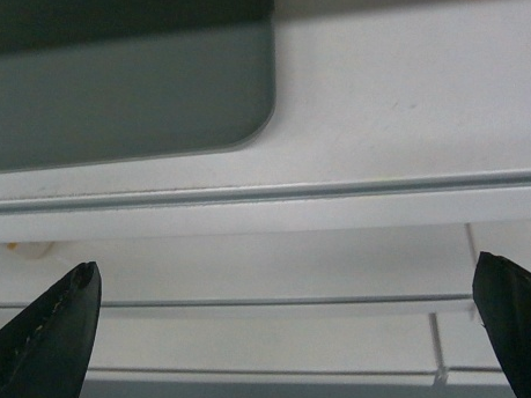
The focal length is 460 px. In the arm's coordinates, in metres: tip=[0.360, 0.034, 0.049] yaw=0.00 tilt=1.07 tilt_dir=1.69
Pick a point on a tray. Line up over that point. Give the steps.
Tray: pixel (85, 58)
Where the gripper would land: (317, 367)
Offset right in the image ≈ -0.158 m
Offset up in the image ≈ 0.218 m
Image right, in the arm's axes = (cos(yaw), sin(yaw)) = (cos(0.00), sin(0.00)) = (1.000, 0.000)
Image up, in the arm's axes = (-sin(yaw), cos(yaw)) = (0.000, 1.000)
Move = offset right × image right + offset up × image up = -0.158 × (1.000, 0.000) + 0.218 × (0.000, 1.000) = (-0.158, 0.218) m
Goal = tip + move = (0.360, 0.034) + (-0.158, 0.218) = (0.202, 0.252) m
Length of the move = √((-0.158)² + 0.218²) = 0.269 m
Already lined up (within 0.02 m)? 0.269 ≥ 0.02, so no
